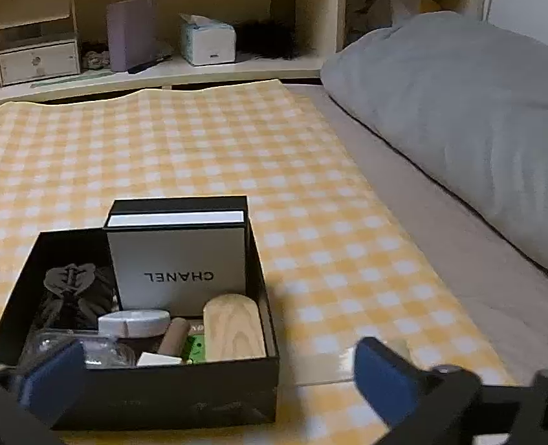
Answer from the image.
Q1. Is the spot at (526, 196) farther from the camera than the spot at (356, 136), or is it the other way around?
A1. The spot at (356, 136)

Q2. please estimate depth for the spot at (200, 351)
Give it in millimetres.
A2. 359 millimetres

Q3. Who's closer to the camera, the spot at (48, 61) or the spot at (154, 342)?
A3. The spot at (154, 342)

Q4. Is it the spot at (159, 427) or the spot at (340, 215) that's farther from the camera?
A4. The spot at (340, 215)

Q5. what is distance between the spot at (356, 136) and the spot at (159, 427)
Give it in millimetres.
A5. 547 millimetres

